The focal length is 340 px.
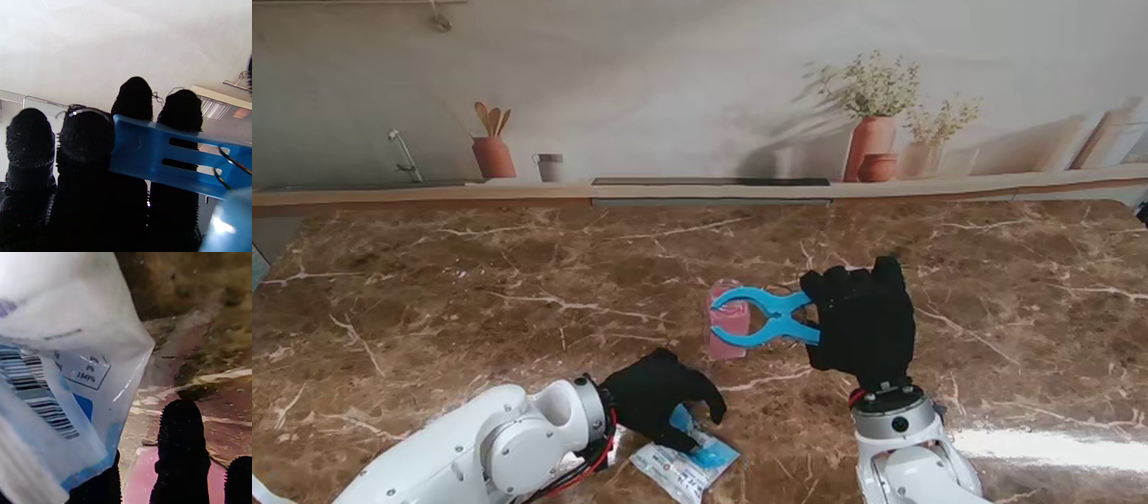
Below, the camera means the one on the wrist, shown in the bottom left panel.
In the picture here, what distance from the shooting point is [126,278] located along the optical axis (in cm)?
9.3

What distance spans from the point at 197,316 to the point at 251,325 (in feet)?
0.045

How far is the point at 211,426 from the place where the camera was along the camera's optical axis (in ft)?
0.561

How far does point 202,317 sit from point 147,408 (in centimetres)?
8.7

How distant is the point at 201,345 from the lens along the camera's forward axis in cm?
11.1

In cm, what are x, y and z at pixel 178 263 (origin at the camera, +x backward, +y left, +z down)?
(-8.3, -1.2, -2.7)

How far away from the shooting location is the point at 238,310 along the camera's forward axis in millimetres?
91

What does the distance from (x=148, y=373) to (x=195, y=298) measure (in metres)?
0.054

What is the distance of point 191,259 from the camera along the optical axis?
0.081 metres

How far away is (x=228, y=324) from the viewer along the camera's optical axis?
97 mm

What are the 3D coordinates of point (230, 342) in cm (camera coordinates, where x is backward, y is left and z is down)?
(-10.5, -3.0, -1.0)

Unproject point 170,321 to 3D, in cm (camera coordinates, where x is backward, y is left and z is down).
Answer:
(-10.5, -1.2, -1.7)

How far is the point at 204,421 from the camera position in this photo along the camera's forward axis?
6.60 inches

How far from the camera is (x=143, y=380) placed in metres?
0.150

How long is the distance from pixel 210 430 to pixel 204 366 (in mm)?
65

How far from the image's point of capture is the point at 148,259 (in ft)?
0.280
